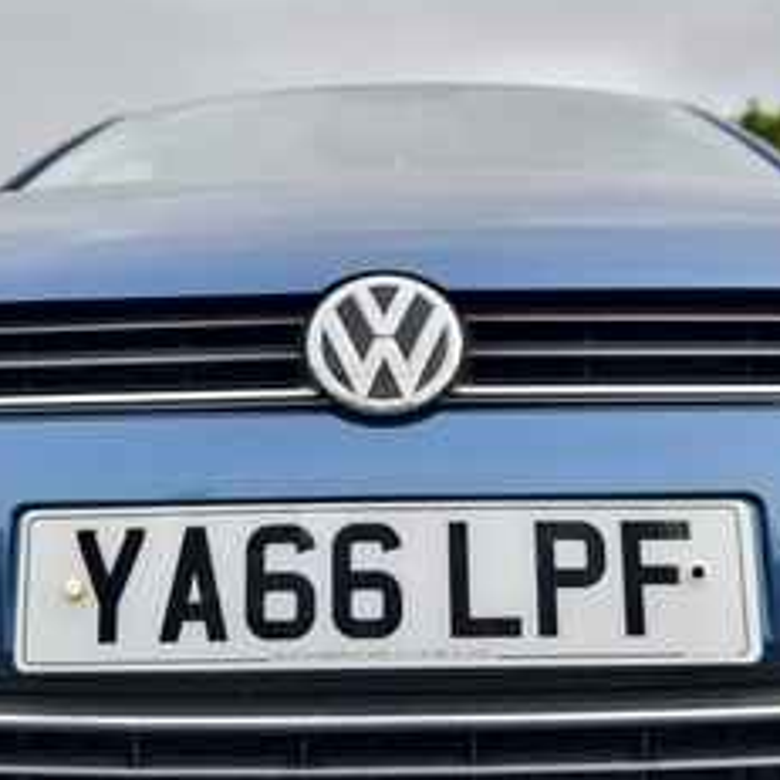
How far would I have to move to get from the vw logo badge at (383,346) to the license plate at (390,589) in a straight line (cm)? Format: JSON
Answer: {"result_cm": 20.9}
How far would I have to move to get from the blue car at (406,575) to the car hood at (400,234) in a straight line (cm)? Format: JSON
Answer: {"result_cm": 32.8}
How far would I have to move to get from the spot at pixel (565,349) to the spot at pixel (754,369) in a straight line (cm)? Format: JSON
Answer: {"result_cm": 16.3}
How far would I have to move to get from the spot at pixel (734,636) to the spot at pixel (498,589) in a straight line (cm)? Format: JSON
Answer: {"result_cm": 19.1}
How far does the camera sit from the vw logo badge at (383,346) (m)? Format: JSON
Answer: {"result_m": 1.460}
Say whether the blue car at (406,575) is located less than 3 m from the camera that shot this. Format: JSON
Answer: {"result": true}
